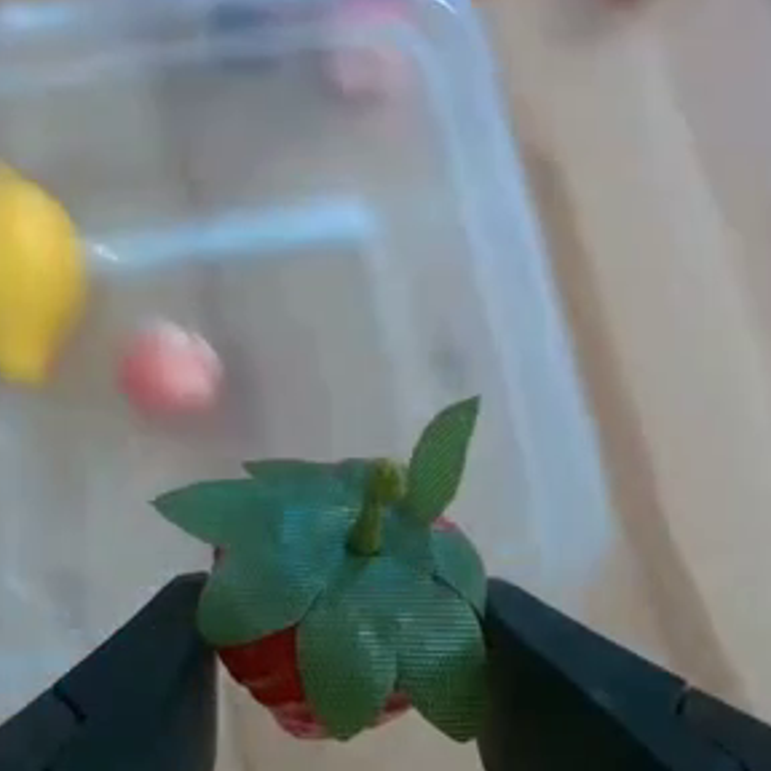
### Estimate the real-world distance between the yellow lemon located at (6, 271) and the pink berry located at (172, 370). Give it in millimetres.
Around 57 millimetres, point to point.

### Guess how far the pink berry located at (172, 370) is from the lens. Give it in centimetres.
Maybe 26.6 centimetres.

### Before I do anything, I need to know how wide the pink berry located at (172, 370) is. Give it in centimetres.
Somewhere near 3.0 centimetres.

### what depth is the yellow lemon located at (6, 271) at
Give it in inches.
The camera is 9.2 inches from the yellow lemon located at (6, 271).

